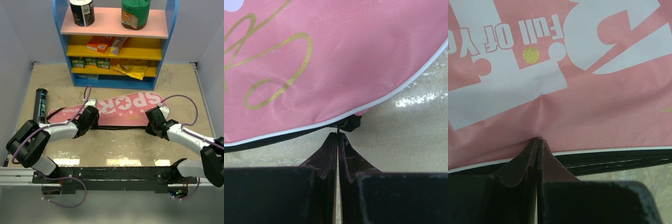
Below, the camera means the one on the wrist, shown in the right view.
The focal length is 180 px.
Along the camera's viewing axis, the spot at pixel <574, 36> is 15 cm out.
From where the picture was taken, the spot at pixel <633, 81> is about 17 cm away.
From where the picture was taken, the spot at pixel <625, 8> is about 15 cm away.
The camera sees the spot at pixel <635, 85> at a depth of 17 cm.
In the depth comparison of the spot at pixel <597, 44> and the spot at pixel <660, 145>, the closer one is the spot at pixel <597, 44>.
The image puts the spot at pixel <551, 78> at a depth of 16 cm.
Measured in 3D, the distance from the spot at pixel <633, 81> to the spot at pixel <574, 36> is 7 cm.
